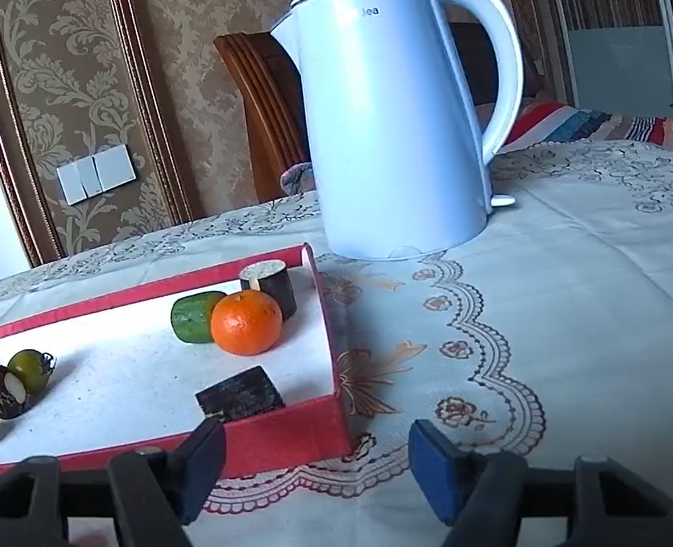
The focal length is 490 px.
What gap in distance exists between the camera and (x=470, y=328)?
0.278 m

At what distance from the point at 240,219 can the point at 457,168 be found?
337 mm

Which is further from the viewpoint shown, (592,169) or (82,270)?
(82,270)

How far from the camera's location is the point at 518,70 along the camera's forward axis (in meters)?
0.383

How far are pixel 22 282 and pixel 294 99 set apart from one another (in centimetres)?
90.5

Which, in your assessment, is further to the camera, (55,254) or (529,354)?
(55,254)

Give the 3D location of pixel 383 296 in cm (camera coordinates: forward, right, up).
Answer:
(34.1, 3.3, -1.6)

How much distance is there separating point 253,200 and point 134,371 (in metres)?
1.124

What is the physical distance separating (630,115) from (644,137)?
1.698m

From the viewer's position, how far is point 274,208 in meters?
0.660

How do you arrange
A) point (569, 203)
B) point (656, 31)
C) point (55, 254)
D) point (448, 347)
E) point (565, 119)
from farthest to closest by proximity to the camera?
point (656, 31) > point (565, 119) > point (55, 254) > point (569, 203) > point (448, 347)

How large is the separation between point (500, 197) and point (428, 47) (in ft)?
0.518

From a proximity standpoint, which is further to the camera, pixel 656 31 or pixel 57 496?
pixel 656 31

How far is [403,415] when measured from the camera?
220 millimetres

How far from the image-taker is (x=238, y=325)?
0.287 meters

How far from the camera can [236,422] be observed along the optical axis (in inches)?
7.41

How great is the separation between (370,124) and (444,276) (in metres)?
0.135

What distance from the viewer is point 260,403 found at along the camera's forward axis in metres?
0.207

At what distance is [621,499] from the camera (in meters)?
0.070

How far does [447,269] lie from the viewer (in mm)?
363

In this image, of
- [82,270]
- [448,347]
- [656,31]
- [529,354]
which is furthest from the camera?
[656,31]

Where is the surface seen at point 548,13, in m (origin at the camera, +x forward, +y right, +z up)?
(2.837, 1.475, 1.817)

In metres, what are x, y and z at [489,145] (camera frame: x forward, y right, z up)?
(0.415, 0.137, 0.116)
